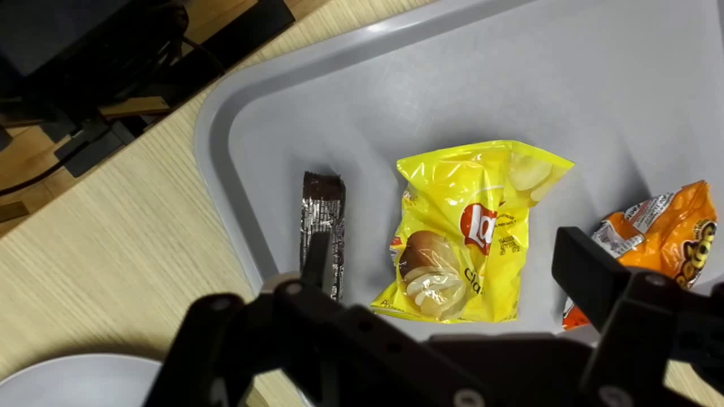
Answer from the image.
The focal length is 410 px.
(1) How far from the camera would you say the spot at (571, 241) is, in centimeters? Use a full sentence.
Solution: The z-distance from the camera to the spot at (571, 241) is 14.6 centimeters.
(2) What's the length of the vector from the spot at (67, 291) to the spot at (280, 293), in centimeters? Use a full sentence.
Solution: In the real scene, the spot at (67, 291) and the spot at (280, 293) are separated by 30.3 centimeters, point to point.
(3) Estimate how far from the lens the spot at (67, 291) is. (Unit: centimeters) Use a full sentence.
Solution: From the viewpoint of this photo, the spot at (67, 291) is 32.3 centimeters away.
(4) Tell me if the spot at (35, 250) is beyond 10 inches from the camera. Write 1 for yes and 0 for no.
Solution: 1
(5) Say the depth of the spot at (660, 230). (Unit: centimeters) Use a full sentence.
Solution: Measured from the camera, the spot at (660, 230) is 28.8 centimeters away.
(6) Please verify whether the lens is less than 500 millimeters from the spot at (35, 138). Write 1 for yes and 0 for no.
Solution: 0
